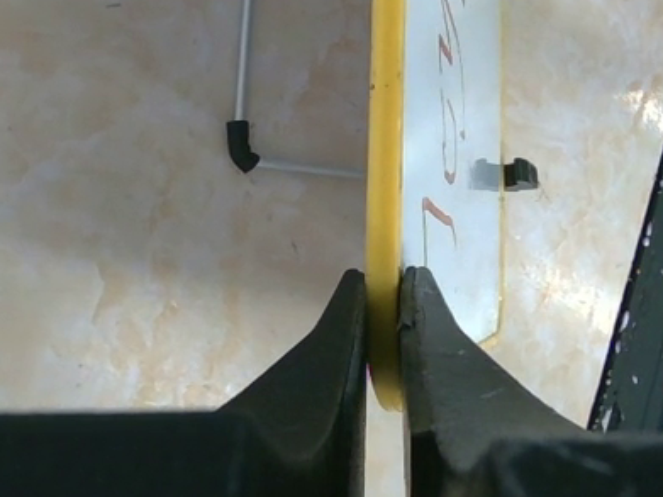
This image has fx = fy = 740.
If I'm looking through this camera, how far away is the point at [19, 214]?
Maybe 0.324m.
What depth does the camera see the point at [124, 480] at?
Looks like 0.035m.
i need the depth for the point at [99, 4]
0.338m.
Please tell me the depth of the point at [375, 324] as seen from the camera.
That's 0.133m.
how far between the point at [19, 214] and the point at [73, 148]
Best guess: 0.037m.
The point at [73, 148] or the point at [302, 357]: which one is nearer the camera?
The point at [302, 357] is closest.
